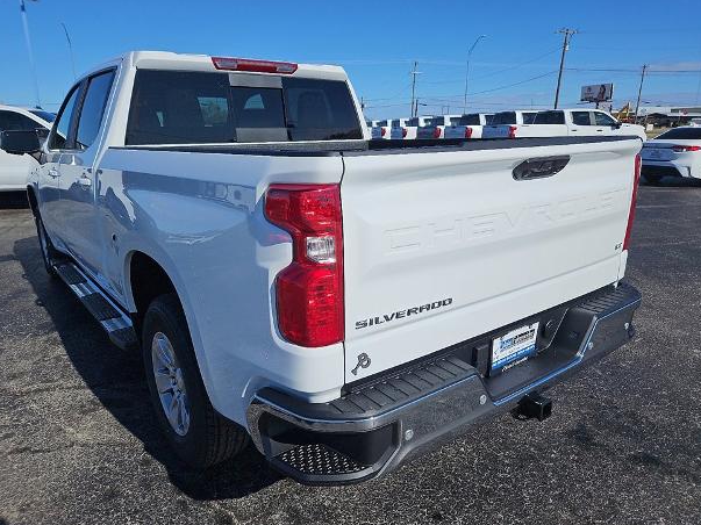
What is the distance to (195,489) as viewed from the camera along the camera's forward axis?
8.22 feet

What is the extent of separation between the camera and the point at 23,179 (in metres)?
10.8

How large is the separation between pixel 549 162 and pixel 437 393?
1127 mm

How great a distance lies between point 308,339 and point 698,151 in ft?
47.1

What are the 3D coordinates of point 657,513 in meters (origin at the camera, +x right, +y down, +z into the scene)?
(1.38, 1.13, 2.36)

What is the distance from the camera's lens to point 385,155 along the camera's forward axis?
171 cm

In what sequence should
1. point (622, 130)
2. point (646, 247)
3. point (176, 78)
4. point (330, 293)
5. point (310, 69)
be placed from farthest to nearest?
point (622, 130)
point (646, 247)
point (310, 69)
point (176, 78)
point (330, 293)

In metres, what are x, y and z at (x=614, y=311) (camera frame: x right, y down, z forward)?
(1.37, 0.26, 2.71)

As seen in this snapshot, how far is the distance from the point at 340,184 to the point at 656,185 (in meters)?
15.4

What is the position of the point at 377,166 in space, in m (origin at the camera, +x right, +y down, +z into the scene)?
(0.09, -0.31, 1.70)

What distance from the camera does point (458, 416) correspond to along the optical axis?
201 cm

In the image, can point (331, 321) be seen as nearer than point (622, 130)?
Yes

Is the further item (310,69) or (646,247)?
(646,247)

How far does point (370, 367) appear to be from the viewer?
1.87 metres

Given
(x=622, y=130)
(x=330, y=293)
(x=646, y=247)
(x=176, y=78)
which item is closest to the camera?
(x=330, y=293)

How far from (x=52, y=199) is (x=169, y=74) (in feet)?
6.50

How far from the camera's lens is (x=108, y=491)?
2.48m

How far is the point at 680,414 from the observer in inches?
125

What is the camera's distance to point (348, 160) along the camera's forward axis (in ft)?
5.36

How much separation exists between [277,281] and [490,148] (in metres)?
1.02

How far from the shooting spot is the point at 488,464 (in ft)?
8.87

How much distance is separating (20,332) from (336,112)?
331cm

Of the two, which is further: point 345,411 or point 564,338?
point 564,338
